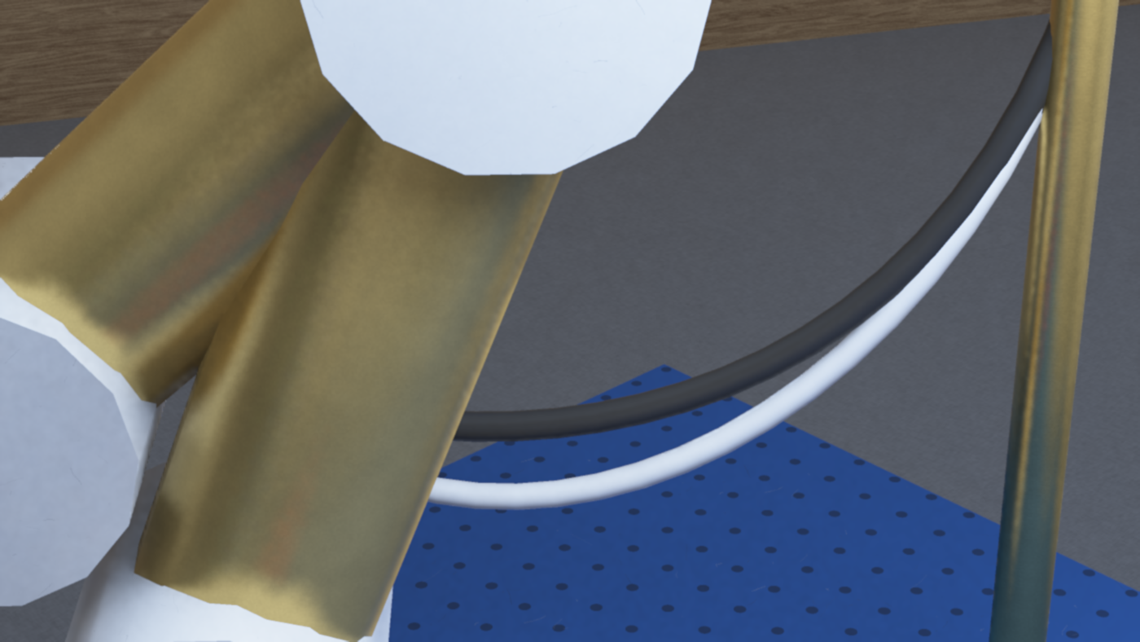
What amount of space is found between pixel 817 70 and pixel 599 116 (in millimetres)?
3325

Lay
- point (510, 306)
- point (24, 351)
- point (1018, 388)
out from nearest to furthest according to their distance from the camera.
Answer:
point (24, 351) < point (1018, 388) < point (510, 306)

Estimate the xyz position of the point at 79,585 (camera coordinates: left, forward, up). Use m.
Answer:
(0.558, 2.344, -0.301)

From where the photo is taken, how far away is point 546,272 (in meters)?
3.060

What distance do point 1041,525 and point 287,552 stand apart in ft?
1.091

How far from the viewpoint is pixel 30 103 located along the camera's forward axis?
11.855ft

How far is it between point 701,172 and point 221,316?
2801 mm

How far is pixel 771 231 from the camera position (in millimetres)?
3180

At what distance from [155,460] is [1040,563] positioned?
1.902 m

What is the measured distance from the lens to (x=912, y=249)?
0.779 m

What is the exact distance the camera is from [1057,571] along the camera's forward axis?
1079mm

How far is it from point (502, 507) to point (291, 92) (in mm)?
328

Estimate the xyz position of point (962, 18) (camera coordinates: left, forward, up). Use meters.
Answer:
(-0.769, 4.040, 0.594)

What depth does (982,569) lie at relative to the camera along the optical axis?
108.1 cm

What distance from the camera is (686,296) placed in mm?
2984

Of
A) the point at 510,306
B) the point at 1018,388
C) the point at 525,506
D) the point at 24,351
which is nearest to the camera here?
the point at 24,351

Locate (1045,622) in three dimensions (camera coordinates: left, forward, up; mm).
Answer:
(-194, 841, -123)

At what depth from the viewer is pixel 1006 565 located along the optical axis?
83.0 centimetres

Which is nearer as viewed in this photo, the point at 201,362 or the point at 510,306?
the point at 201,362

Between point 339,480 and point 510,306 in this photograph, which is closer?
point 339,480

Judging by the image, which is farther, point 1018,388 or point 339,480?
point 1018,388

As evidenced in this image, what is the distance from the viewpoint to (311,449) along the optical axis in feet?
2.003

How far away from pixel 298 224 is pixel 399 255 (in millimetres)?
32
